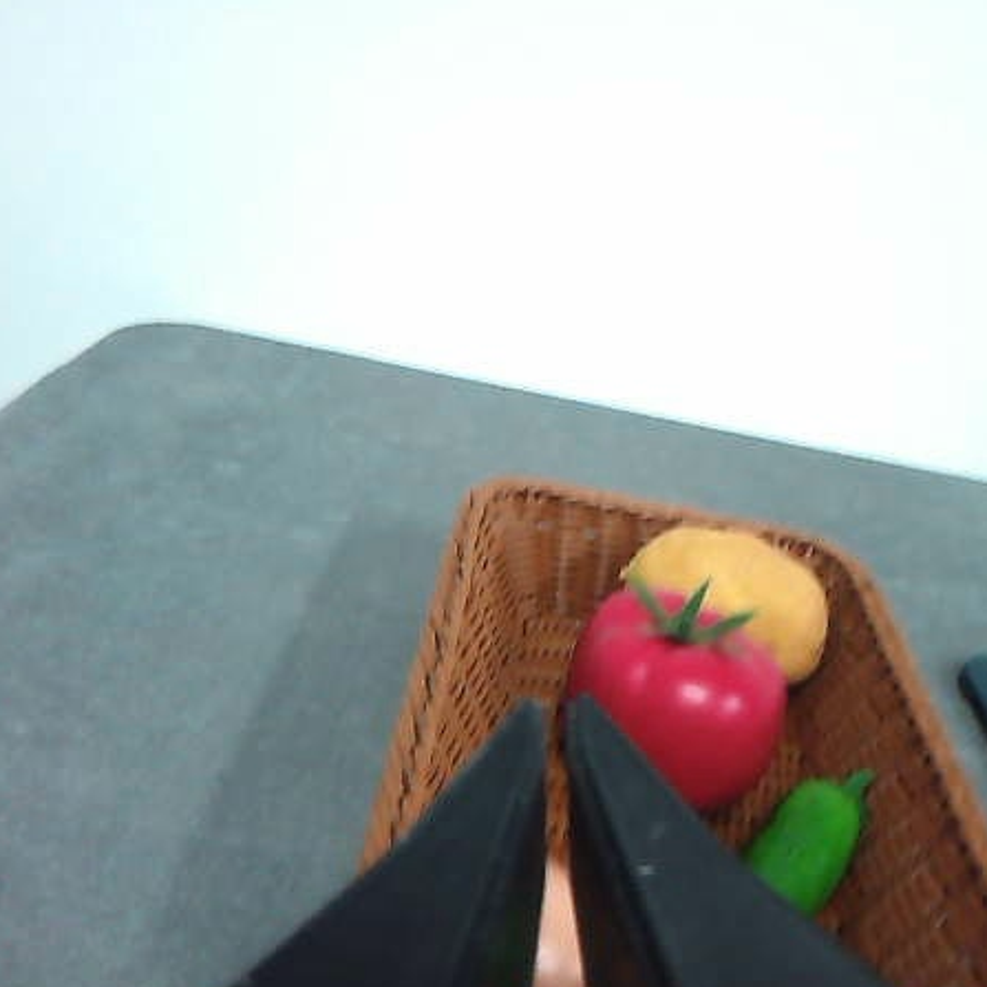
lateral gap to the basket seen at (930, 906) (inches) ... right by 4.6
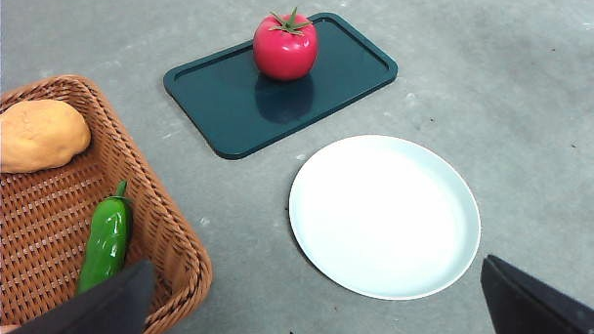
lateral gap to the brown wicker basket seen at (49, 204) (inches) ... left by 10.1
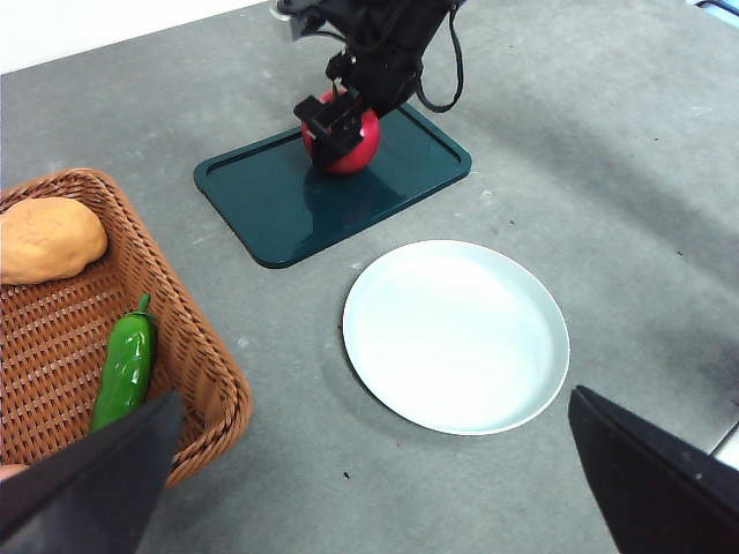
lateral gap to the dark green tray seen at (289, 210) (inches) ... left by 3.5
